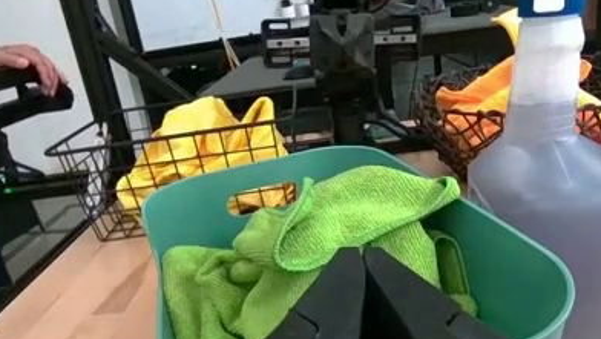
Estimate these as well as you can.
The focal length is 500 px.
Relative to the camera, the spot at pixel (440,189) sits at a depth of 27.4 cm.
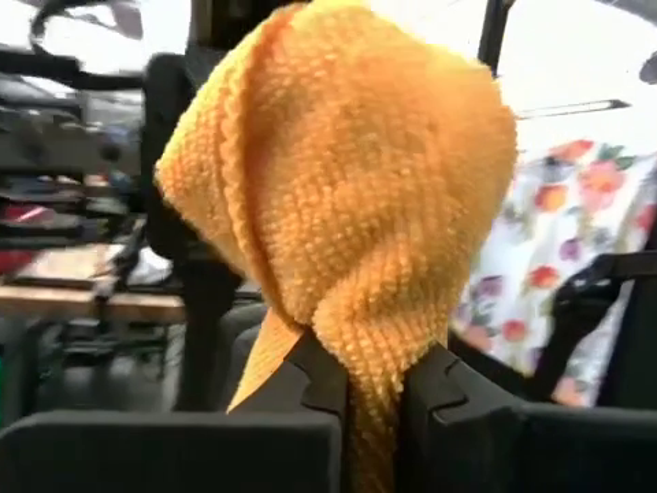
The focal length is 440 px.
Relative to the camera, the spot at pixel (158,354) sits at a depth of 279.3 cm.
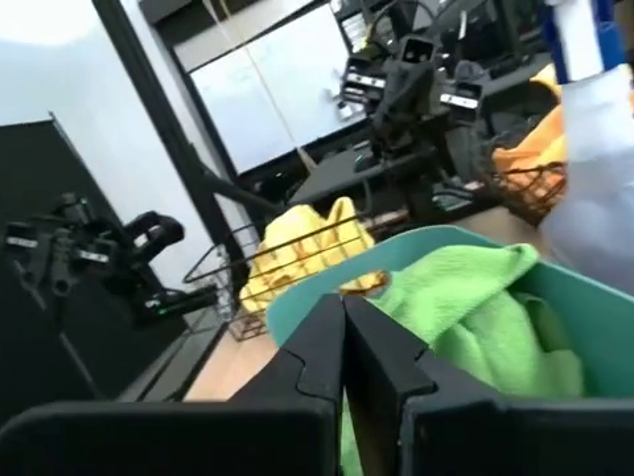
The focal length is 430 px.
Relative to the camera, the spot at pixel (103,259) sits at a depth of 78.3 cm.
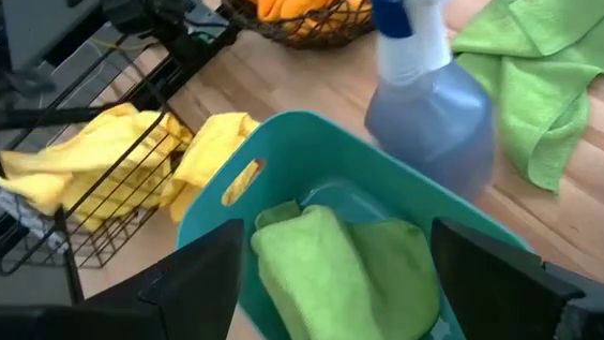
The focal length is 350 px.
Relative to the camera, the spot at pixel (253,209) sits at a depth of 38.8 cm.
